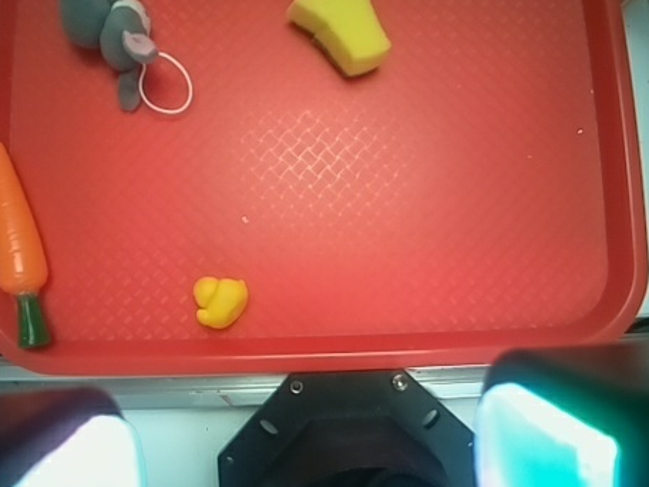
Prompt: Depth estimate for the gray animal at 100,19, please.
Response: Roughly 0.26 meters.

Prompt: How much distance separates the camera from pixel 366,128?
Response: Roughly 0.29 meters.

Prompt: I'd like the distance from the camera to pixel 16,34.
Response: Roughly 0.29 meters.

Prompt: In the actual world, pixel 564,6 is how far from pixel 366,128?
Response: Roughly 0.16 meters.

Prompt: I want to know how far the gray animal at 100,19 is from pixel 464,413.
Response: Roughly 0.32 meters.

